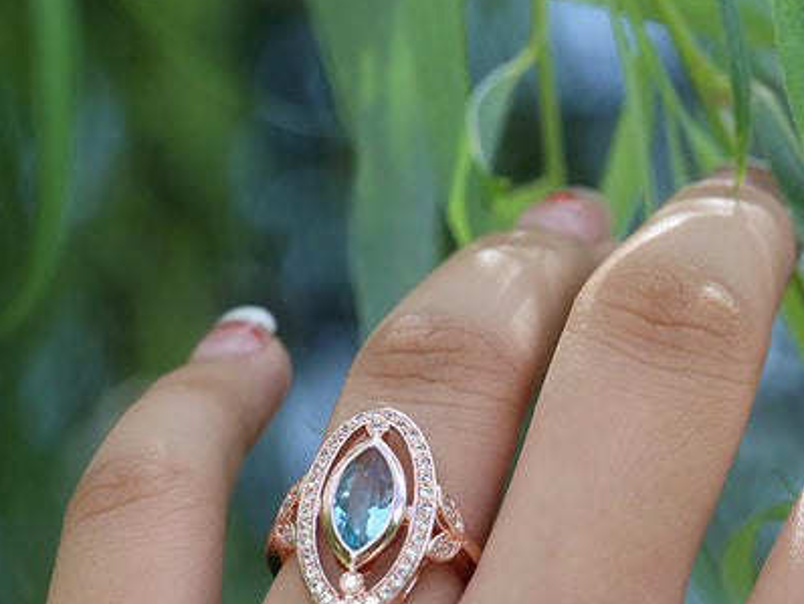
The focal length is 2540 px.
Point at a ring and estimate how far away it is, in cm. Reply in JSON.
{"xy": [368, 518], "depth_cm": 26.8}
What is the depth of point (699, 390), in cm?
27.0
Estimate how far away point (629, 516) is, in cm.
26.4
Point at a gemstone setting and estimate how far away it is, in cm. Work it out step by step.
Location: (364, 504)
Endpoints: (350, 568), (378, 439)
Span in pixels = √((378 − 350)² + (568 − 439)²) = 132 px
Actual span ≈ 1.4 cm
Distance from the camera = focal length × actual span ÷ span in pixels = 2540 × 1.4 ÷ 132 = 26.9 cm
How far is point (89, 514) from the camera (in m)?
0.293
